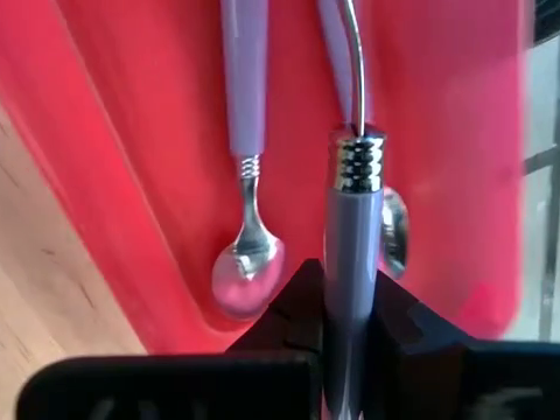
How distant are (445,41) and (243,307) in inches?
5.26

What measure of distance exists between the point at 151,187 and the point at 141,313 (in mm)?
55

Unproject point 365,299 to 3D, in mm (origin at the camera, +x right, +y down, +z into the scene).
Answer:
(16, 17, 71)

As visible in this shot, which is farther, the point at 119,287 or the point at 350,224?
the point at 119,287

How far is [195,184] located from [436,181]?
4.02 inches

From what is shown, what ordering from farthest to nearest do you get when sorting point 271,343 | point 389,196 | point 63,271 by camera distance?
point 389,196 > point 63,271 > point 271,343

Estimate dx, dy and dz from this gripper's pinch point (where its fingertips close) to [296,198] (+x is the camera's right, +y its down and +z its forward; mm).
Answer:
(-8, -24, 61)

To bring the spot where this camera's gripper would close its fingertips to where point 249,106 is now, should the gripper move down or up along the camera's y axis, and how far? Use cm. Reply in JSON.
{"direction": "up", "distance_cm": 5.7}

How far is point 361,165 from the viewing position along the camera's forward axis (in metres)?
0.064

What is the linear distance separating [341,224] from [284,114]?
0.097 meters

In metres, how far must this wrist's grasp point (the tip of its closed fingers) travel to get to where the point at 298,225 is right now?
0.066

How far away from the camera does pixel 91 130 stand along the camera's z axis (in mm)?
135

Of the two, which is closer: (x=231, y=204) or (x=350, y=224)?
(x=350, y=224)

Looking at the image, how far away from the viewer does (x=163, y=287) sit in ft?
0.535

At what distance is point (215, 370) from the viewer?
0.035 metres

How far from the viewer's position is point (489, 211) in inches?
5.73

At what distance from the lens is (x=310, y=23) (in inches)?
5.77

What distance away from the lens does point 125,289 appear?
0.516ft

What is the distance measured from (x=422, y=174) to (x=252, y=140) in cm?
7.7

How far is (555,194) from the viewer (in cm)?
172.4

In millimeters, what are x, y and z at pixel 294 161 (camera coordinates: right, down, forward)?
(7, -21, 163)

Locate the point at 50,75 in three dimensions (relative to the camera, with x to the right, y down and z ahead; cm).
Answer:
(-7.4, -4.4, 12.5)

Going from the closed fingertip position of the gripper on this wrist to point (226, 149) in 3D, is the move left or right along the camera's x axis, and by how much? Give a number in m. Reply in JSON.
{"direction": "left", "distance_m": 0.037}

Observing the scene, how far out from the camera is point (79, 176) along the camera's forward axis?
0.138 m

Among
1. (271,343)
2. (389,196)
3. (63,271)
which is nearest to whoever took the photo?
(271,343)

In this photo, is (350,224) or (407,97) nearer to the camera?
(350,224)

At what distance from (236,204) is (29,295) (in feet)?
0.277
